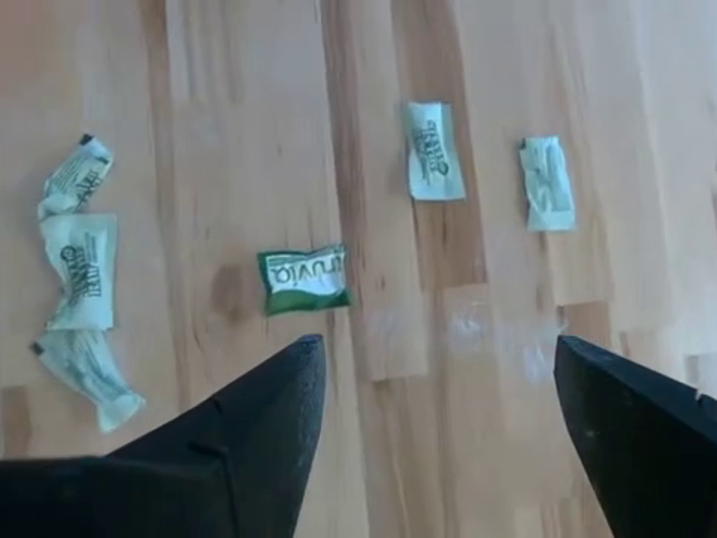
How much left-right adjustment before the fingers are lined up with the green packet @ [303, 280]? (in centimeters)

6.4 cm to the left

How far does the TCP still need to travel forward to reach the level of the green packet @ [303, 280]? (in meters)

0.154 m

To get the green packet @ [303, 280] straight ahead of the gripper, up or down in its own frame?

down

